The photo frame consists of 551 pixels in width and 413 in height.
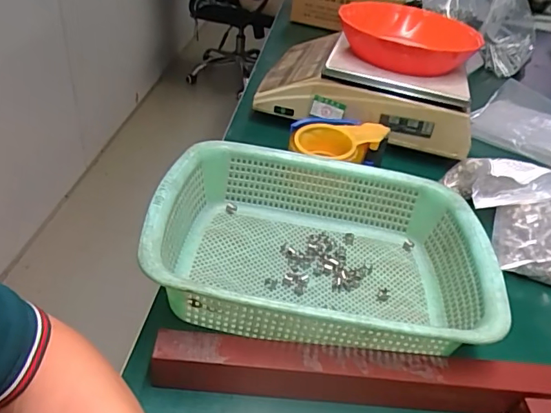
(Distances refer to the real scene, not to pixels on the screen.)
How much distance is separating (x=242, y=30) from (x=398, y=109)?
1.955 meters

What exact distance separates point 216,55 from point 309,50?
1943 mm

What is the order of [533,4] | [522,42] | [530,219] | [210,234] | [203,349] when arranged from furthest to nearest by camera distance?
[533,4] > [522,42] > [530,219] > [210,234] > [203,349]

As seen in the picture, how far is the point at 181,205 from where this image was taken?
17.11 inches

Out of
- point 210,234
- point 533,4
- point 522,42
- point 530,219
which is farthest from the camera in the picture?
point 533,4

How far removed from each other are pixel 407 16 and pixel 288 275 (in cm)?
53.4

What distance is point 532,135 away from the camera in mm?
758

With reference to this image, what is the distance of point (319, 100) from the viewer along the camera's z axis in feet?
2.233

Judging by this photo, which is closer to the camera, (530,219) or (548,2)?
(530,219)

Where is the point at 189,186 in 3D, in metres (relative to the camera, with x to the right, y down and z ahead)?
(-0.082, -0.019, 0.451)

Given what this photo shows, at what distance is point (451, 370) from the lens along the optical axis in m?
0.364

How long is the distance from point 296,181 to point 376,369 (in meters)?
0.225

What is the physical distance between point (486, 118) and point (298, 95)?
0.357 metres

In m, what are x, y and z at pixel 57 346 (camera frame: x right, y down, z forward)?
(-0.144, 0.092, 0.314)

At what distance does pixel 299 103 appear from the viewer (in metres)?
0.688

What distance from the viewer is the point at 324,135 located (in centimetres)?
63.7

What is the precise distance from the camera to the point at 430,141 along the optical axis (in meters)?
0.673

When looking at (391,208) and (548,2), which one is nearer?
(391,208)

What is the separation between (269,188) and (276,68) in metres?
0.309

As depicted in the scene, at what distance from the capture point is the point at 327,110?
681 millimetres

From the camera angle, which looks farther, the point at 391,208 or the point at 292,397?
the point at 391,208

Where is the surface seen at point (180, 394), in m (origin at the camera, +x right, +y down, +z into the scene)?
(-0.072, 0.143, 0.359)

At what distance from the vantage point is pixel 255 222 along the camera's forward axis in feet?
1.711
